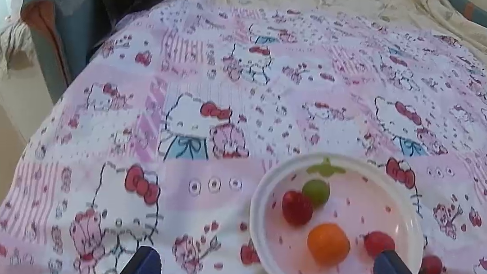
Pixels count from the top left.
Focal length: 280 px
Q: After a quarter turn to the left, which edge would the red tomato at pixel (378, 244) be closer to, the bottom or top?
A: top
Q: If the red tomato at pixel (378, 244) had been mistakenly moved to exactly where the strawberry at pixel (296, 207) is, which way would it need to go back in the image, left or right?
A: right
